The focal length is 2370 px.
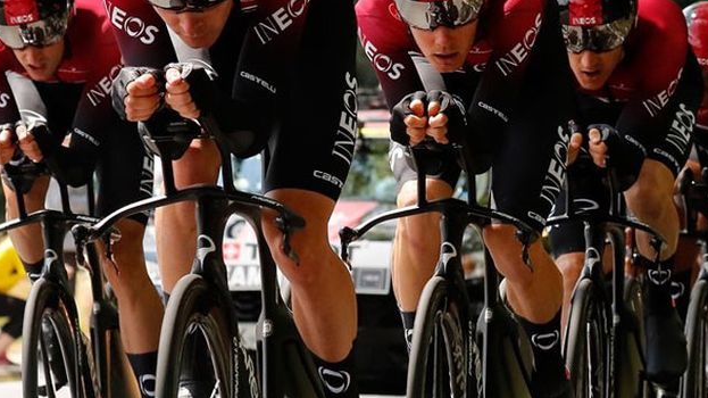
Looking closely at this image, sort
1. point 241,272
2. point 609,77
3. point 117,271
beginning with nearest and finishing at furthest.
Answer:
point 117,271, point 609,77, point 241,272

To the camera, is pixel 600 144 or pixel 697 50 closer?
pixel 600 144

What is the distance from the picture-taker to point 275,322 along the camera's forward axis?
20.3ft

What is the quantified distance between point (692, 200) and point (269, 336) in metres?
3.89

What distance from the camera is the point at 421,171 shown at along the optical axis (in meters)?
6.81

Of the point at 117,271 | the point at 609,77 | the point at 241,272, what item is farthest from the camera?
the point at 241,272

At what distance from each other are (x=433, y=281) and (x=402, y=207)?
1.84ft

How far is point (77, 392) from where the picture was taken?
724 cm

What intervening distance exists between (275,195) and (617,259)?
2.32 meters

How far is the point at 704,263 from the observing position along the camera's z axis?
30.0 feet

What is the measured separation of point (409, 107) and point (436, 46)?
0.47 metres

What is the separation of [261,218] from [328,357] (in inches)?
18.4

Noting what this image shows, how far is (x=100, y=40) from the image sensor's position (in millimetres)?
7876

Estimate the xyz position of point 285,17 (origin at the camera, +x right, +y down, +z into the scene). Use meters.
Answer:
(-0.18, -0.47, 6.14)

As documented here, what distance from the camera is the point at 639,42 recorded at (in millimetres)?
8799

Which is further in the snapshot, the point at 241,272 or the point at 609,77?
the point at 241,272

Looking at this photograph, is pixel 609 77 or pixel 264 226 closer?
pixel 264 226

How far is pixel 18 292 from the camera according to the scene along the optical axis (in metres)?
17.3

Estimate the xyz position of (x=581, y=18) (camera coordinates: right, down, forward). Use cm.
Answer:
(81, -64, 844)

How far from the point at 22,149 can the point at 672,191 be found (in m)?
2.77

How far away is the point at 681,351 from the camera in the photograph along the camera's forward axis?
8699 mm

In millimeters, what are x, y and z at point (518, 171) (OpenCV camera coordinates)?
(509, -86, 7337)

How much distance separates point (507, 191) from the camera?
7.33 m
